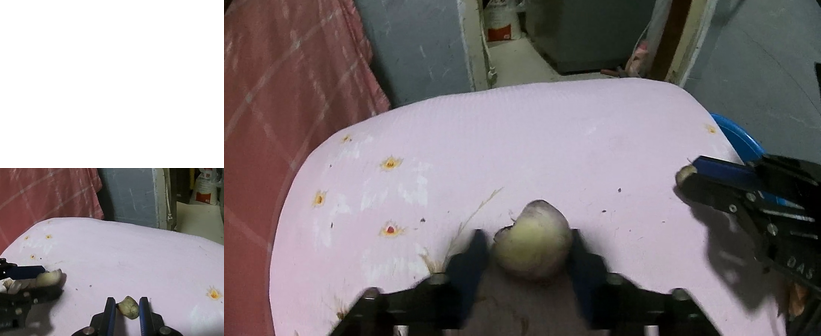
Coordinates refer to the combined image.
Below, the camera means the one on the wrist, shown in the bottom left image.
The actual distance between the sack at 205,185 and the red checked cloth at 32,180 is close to 134 cm.
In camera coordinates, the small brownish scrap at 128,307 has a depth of 12 cm.
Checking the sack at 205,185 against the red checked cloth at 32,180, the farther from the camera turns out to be the sack.
